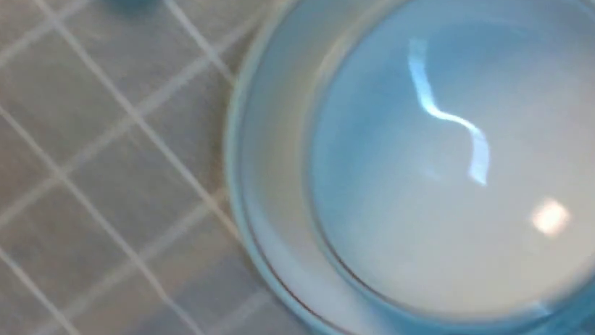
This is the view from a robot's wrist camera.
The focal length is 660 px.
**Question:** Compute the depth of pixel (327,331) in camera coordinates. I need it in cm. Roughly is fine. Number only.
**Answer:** 26

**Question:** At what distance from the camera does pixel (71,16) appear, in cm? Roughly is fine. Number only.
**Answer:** 26

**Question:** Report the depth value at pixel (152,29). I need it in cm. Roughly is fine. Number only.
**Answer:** 26

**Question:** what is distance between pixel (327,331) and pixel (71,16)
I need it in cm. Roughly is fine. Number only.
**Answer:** 16

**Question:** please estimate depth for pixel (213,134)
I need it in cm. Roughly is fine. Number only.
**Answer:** 27

